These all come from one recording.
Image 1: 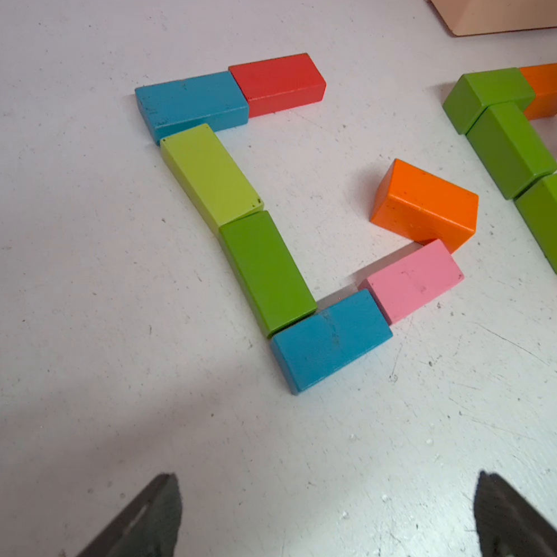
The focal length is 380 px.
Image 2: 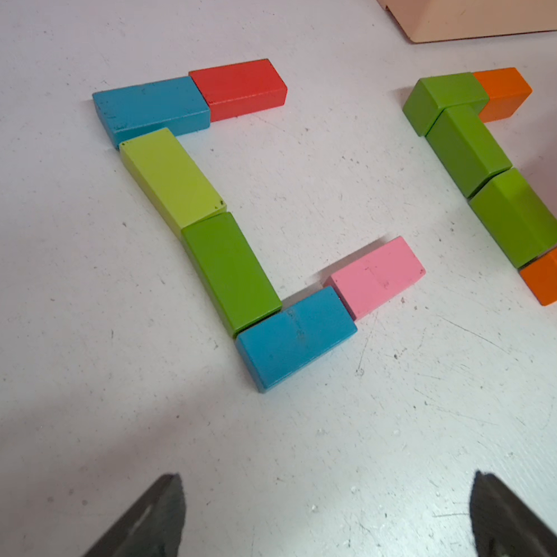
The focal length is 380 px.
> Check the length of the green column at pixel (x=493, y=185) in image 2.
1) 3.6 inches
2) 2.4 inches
2) 2.4 inches
